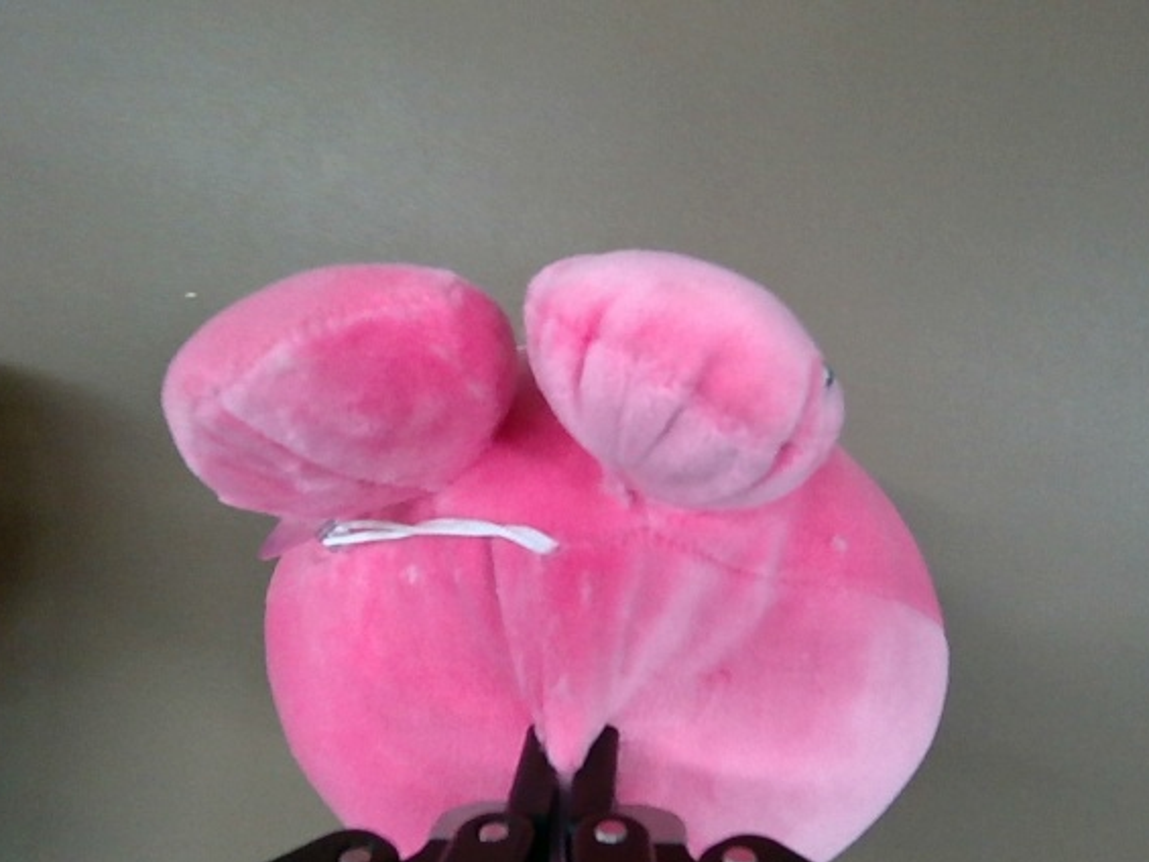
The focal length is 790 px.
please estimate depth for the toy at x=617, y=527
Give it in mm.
The toy at x=617, y=527 sits about 158 millimeters away.
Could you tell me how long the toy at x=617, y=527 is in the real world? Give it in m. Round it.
It measures roughly 0.15 meters.
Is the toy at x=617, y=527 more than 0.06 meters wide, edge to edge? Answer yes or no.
yes
